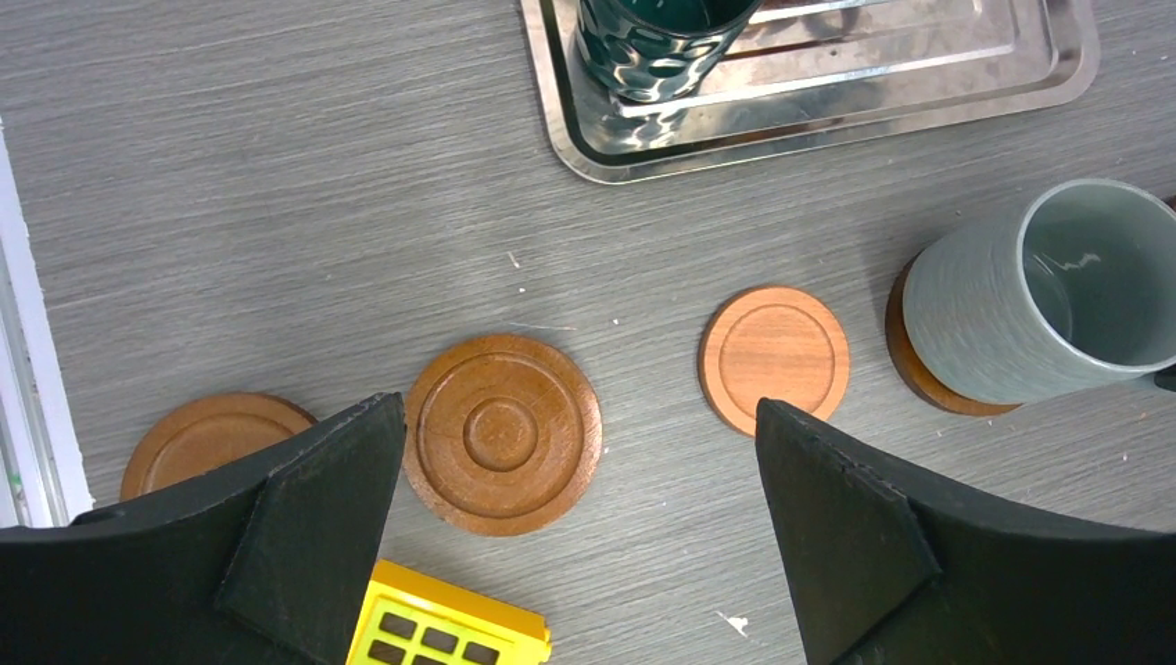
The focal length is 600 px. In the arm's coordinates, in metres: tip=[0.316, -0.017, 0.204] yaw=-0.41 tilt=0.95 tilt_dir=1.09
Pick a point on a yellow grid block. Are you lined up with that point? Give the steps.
Yellow grid block: pixel (430, 624)
Going straight down, the gripper lands at: (550, 394)
Offset right in the picture ≈ -0.060 m
Offset up in the picture ≈ -0.113 m
Picture right, in the arm's axes = (cos(yaw), sin(yaw)) = (cos(-0.41), sin(-0.41)) = (0.917, -0.399)
Picture up, in the arm's axes = (-sin(yaw), cos(yaw)) = (0.399, 0.917)
Move = offset right × picture right + offset up × picture up = -0.060 × (0.917, -0.399) + (-0.113) × (0.399, 0.917) = (-0.100, -0.080) m
Goal = tip + move = (0.316, -0.017) + (-0.100, -0.080) = (0.216, -0.097) m
Distance to move = √((-0.100)² + (-0.080)²) = 0.128 m
Lined up (within 0.02 m)? 0.128 ≥ 0.02, so no
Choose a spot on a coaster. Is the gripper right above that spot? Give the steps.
Coaster: pixel (499, 405)
Going straight down, the gripper lands at: (550, 394)
Offset right in the picture ≈ -0.028 m
Offset up in the picture ≈ -0.007 m
Picture right, in the arm's axes = (cos(yaw), sin(yaw)) = (cos(-0.41), sin(-0.41)) = (0.917, -0.399)
Picture up, in the arm's axes = (-sin(yaw), cos(yaw)) = (0.399, 0.917)
Move = offset right × picture right + offset up × picture up = -0.028 × (0.917, -0.399) + (-0.007) × (0.399, 0.917) = (-0.028, 0.005) m
Goal = tip + move = (0.316, -0.017) + (-0.028, 0.005) = (0.288, -0.012) m
Distance to move = √((-0.028)² + 0.005²) = 0.028 m
Lined up (within 0.02 m)? 0.028 ≥ 0.02, so no
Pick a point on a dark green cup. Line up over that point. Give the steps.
Dark green cup: pixel (651, 42)
Going straight down, the gripper lands at: (550, 394)
Offset right in the picture ≈ 0.043 m
Offset up in the picture ≈ 0.163 m
Picture right, in the arm's axes = (cos(yaw), sin(yaw)) = (cos(-0.41), sin(-0.41)) = (0.917, -0.399)
Picture up, in the arm's axes = (-sin(yaw), cos(yaw)) = (0.399, 0.917)
Move = offset right × picture right + offset up × picture up = 0.043 × (0.917, -0.399) + 0.163 × (0.399, 0.917) = (0.104, 0.132) m
Goal = tip + move = (0.316, -0.017) + (0.104, 0.132) = (0.420, 0.115) m
Distance to move = √(0.104² + 0.132²) = 0.168 m
Lined up before the move (within 0.02 m)? 0.168 ≥ 0.02, so no
